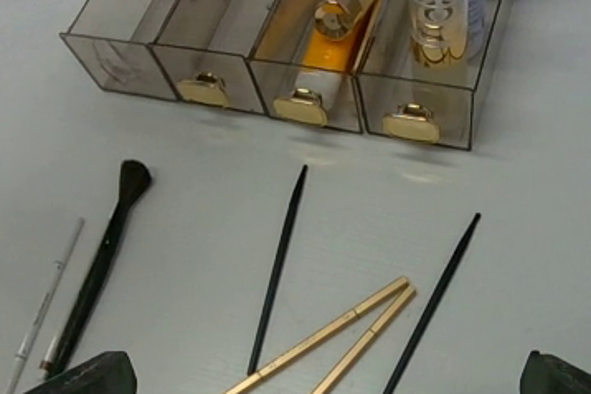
How far do the arm's fingertips sit from the thin pale stick at <40, 317> in cm? Return JSON. Answer: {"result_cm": 37.6}
teleop check: sideways distance from claw to the black brush at <99, 269> in cm? Return JSON. Positive means right. Answer: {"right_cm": -16.1}
What is the depth gap between the gripper fingertips and the black brush at <99, 269>, along the approach direction only in cm? Return JSON. Answer: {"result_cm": 22.5}
